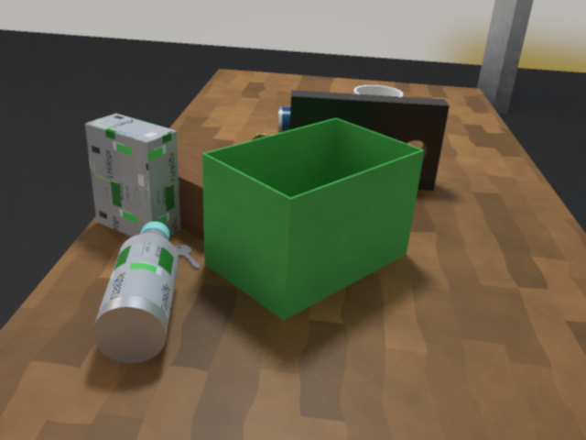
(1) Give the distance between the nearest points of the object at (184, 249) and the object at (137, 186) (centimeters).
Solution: 2.5 cm
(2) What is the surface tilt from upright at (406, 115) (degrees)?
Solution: 0°
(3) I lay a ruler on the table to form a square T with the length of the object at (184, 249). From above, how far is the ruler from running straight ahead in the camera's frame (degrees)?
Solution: 55°
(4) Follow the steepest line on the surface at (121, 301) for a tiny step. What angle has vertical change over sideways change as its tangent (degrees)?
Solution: 11°
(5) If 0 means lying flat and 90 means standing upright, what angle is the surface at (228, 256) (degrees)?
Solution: 90°
